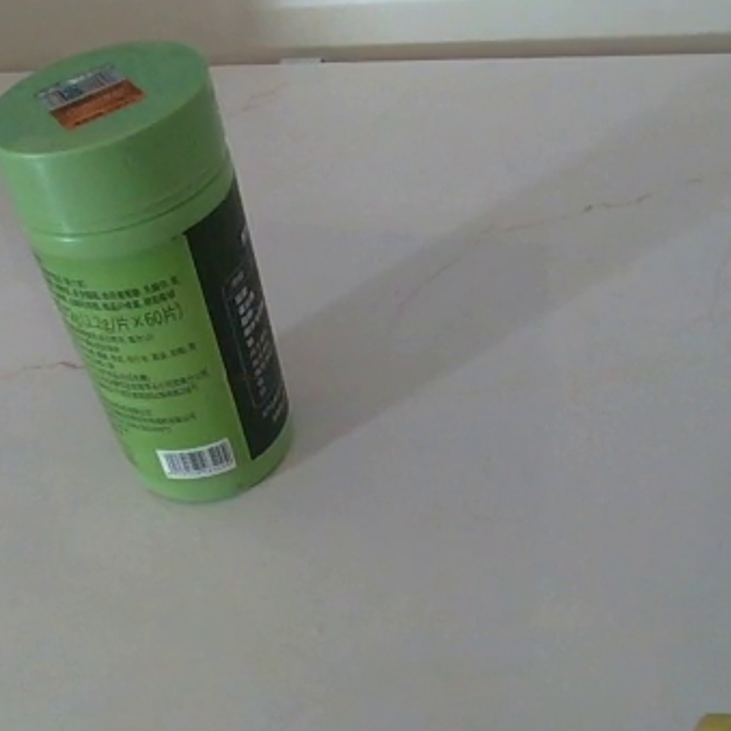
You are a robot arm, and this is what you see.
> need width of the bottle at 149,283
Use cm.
4.7
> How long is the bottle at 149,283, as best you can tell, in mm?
114
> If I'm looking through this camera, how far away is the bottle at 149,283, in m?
0.182
